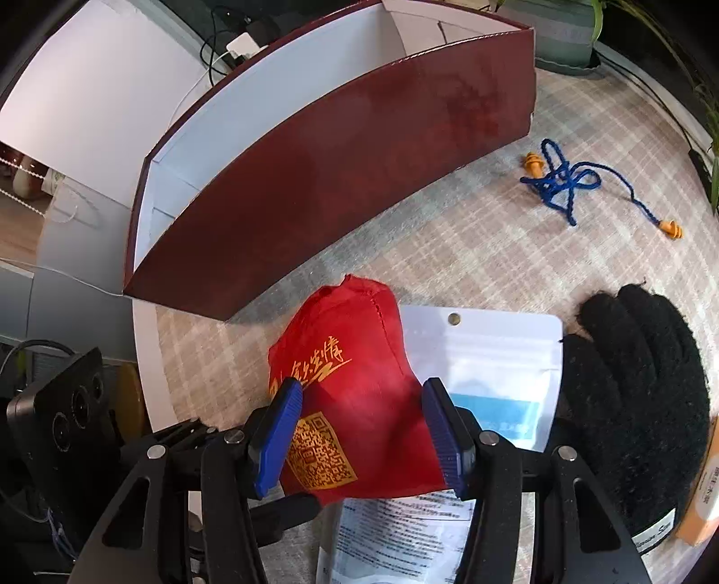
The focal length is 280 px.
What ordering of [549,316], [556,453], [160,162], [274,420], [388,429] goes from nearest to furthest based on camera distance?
1. [556,453]
2. [274,420]
3. [388,429]
4. [549,316]
5. [160,162]

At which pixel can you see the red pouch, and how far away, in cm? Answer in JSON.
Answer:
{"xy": [355, 404], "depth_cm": 11.1}

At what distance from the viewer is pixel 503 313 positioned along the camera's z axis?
5.81 inches

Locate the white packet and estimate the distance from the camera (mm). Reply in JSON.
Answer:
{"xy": [490, 360], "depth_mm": 136}

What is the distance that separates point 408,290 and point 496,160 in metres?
0.12

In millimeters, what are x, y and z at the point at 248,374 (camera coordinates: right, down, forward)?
(-90, 50, 204)

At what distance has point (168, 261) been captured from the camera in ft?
0.44

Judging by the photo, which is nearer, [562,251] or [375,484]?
[375,484]

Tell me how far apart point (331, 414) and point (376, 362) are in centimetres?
2.9

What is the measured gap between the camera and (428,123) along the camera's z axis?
130 mm

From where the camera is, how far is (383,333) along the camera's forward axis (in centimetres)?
12.2

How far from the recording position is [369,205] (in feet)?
0.59

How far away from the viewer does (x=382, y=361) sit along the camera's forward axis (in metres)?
0.12

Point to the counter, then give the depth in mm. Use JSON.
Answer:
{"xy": [472, 252], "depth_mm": 163}

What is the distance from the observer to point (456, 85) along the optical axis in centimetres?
10.8

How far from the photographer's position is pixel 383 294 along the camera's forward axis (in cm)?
13.2

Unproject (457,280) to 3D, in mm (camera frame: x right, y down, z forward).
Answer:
(60, -19, 163)

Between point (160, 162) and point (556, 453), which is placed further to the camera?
point (160, 162)

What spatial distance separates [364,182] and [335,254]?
6.0 centimetres

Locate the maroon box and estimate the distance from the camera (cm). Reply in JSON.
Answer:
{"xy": [333, 171], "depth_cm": 13.9}

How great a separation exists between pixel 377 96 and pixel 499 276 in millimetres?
123
